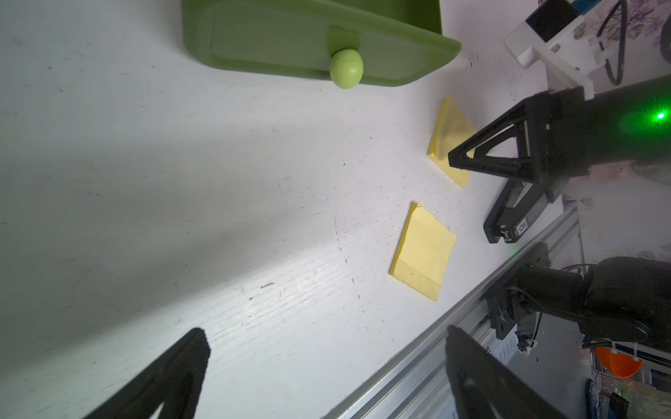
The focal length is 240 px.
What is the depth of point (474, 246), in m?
0.318
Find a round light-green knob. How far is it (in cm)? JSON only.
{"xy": [346, 60], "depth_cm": 15.8}
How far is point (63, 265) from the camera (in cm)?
11.9
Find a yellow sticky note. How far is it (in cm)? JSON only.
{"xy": [427, 240], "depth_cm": 26.4}
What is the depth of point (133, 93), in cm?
13.4
